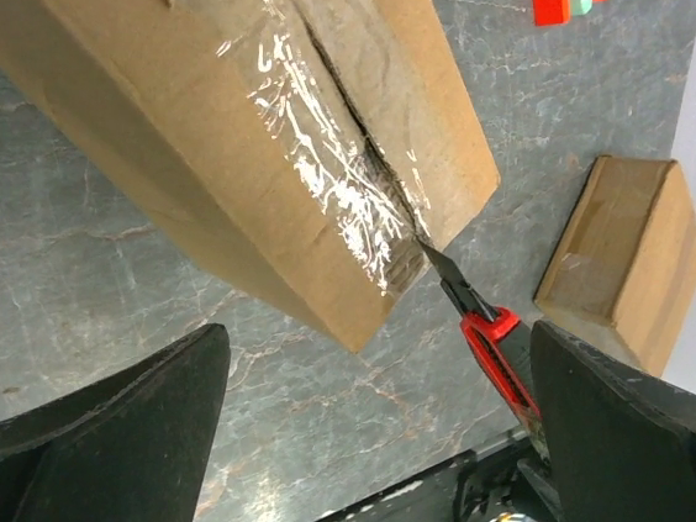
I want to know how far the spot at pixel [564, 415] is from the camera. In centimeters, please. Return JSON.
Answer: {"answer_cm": 11.7}
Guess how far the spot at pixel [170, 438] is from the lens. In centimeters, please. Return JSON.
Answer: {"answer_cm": 11.1}
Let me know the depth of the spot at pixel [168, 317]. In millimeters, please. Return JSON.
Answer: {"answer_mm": 264}
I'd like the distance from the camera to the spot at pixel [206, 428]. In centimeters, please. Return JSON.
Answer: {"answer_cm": 13.3}
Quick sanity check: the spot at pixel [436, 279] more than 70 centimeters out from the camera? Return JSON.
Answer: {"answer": false}
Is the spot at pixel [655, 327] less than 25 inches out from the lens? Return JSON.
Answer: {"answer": true}
